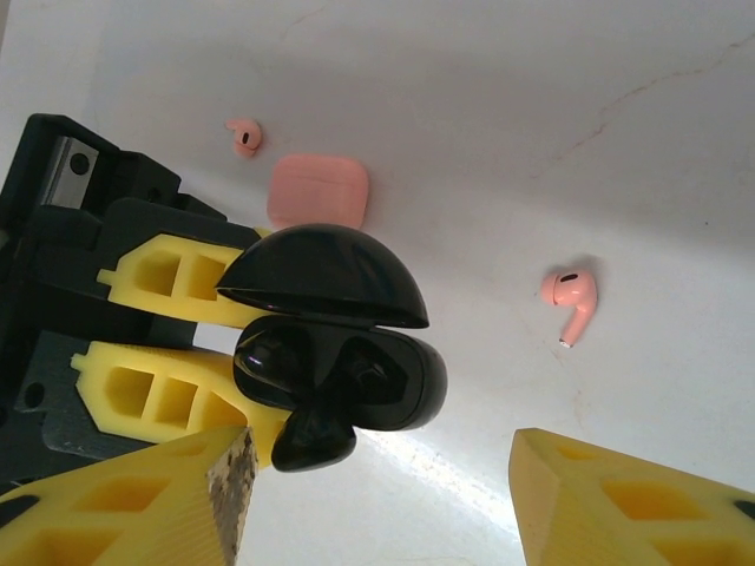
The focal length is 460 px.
**Question:** If every pixel's x is replaced by image width minus x, does the case lid seen at (x=313, y=270) then sit to the left or right of the pink earbud seen at (x=572, y=288)?
**Answer:** right

**Question:** If the pink earbud seen at (x=572, y=288) slides left in the image, does the sideways gap between it and the case lid seen at (x=313, y=270) get smaller?
**Answer:** yes

**Question:** Would a student be correct in claiming the camera is closer to the pink earbud seen at (x=572, y=288) than to the case lid seen at (x=313, y=270)?
**Answer:** no

